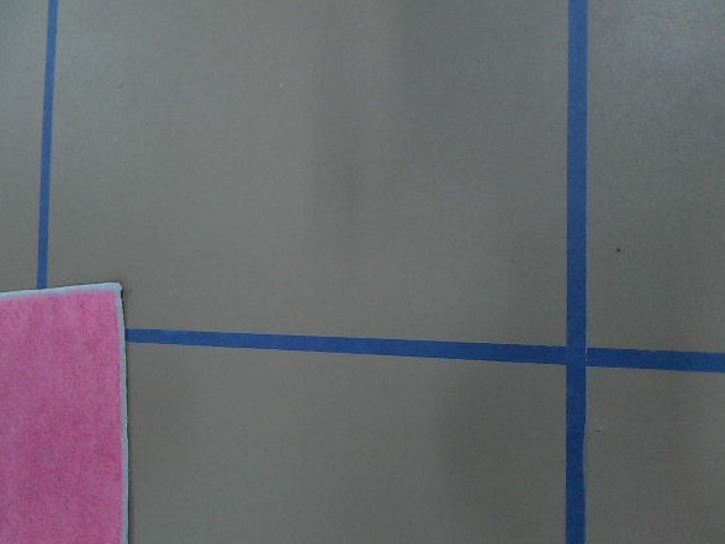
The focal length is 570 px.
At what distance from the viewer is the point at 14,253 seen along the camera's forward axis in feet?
1.53

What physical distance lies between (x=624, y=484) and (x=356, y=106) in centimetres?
26.7

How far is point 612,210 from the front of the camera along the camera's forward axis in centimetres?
30.6

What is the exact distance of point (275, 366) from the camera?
376mm

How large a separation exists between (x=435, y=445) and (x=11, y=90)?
44.5cm

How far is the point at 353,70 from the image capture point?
365 millimetres

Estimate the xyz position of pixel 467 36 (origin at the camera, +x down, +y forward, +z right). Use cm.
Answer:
(-14.1, 33.9, 6.3)

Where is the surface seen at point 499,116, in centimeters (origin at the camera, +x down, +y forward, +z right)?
(-9.1, 33.0, 8.0)

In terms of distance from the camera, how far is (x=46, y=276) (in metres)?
0.45

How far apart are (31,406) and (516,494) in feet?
1.21

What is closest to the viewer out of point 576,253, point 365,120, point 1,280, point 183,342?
point 576,253

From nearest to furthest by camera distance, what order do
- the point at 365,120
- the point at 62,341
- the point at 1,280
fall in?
the point at 365,120 < the point at 62,341 < the point at 1,280

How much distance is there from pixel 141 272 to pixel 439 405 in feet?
0.78

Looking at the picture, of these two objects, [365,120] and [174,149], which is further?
[174,149]

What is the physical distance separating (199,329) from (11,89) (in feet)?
0.91

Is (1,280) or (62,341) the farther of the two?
(1,280)

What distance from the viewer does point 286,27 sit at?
384 mm

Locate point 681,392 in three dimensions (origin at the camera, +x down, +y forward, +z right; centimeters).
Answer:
(6.2, 29.1, 16.4)

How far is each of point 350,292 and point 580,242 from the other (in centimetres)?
13.9

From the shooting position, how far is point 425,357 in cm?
34.0

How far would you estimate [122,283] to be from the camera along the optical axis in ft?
1.39

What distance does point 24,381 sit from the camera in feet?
1.48

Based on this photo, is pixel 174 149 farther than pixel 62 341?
No
